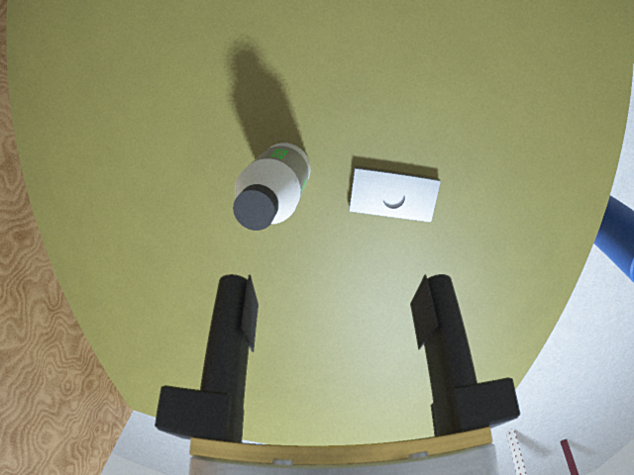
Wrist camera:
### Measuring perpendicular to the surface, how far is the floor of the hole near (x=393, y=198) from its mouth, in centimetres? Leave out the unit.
0.4

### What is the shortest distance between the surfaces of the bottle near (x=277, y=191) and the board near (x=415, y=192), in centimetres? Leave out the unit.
4.2

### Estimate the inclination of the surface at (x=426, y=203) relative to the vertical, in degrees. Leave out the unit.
90

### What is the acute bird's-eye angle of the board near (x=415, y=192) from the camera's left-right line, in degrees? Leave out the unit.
5

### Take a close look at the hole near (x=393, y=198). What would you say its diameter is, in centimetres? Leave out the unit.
2.2

